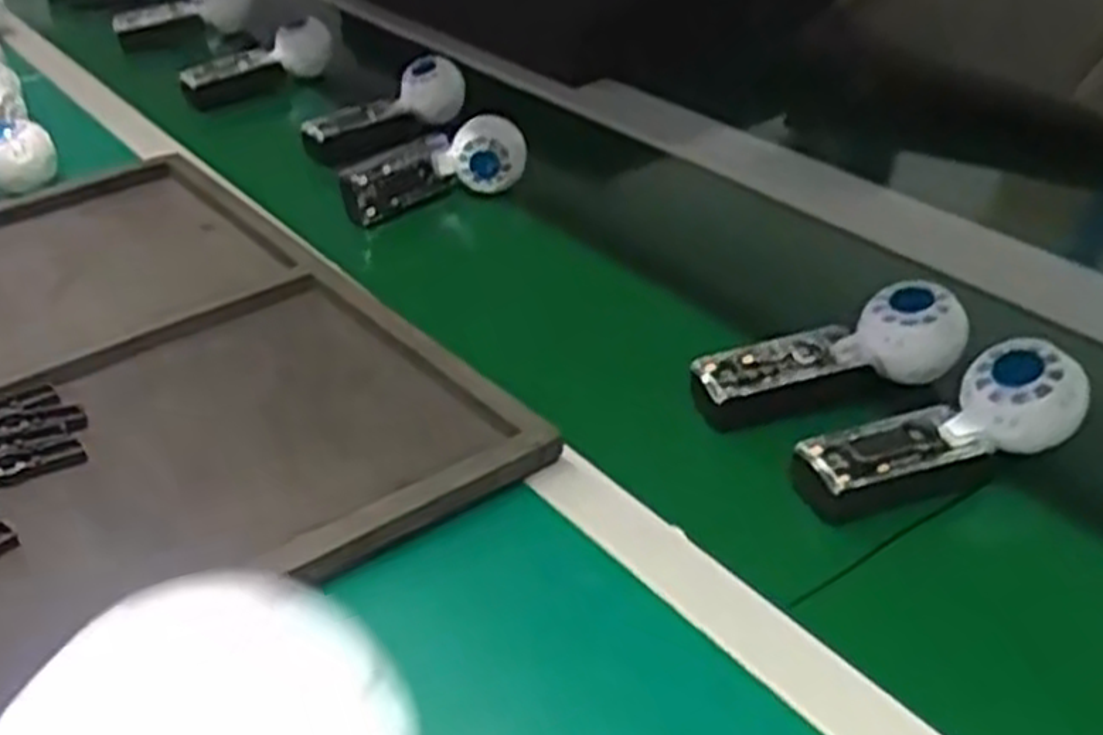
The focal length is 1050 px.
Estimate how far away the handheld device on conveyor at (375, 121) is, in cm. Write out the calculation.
Opposite edges: (314, 160), (463, 75)
Physical size ≈ 16.8 cm
Size in pixels = √((463 - 314)² + (160 - 75)²) = 172 px
Depth = focal length · physical size / size in pixels = 1050 · 16.8 / 172 = 102.6 cm
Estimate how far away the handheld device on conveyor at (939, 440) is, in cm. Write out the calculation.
Opposite edges: (808, 506), (1084, 369)
Physical size ≈ 17.4 cm
Size in pixels = √((1084 - 808)² + (506 - 369)²) = 308 px
Depth = focal length · physical size / size in pixels = 1050 · 17.4 / 308 = 59.3 cm
